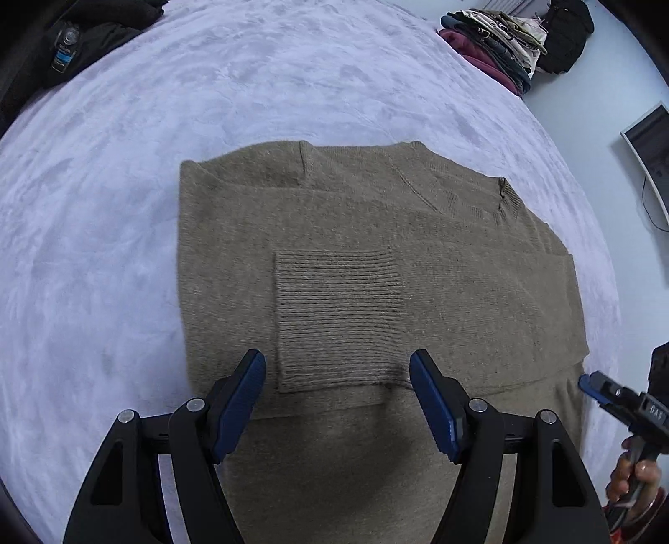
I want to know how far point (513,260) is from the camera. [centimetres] about 21.7 cm
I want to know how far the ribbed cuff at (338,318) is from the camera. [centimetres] about 14.8 cm
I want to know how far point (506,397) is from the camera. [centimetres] about 16.5 cm
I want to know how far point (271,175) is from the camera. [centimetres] about 16.6 cm
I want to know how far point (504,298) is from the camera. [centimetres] about 19.6 cm
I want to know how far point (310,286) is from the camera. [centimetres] about 14.9 cm
